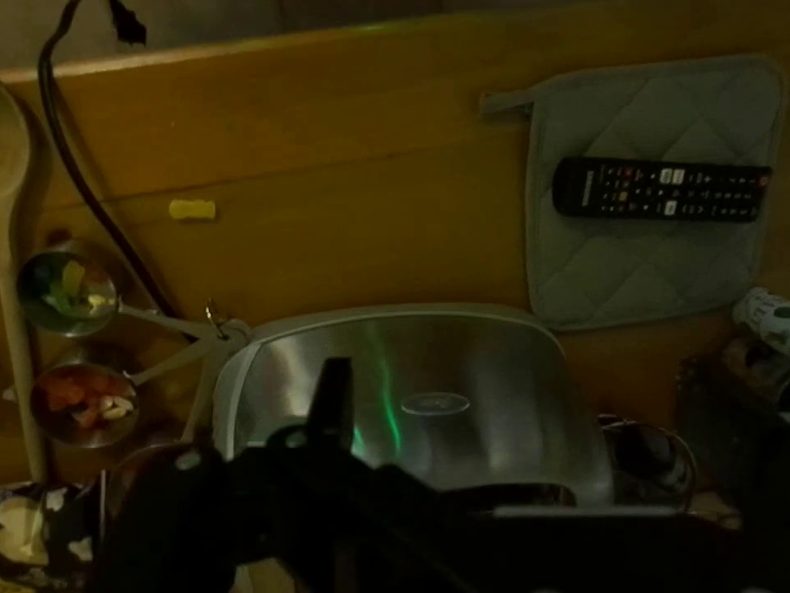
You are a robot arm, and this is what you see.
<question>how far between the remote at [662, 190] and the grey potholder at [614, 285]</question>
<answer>About 9cm.</answer>
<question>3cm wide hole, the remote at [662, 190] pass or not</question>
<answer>No.</answer>
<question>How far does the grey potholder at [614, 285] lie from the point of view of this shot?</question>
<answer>About 51cm.</answer>
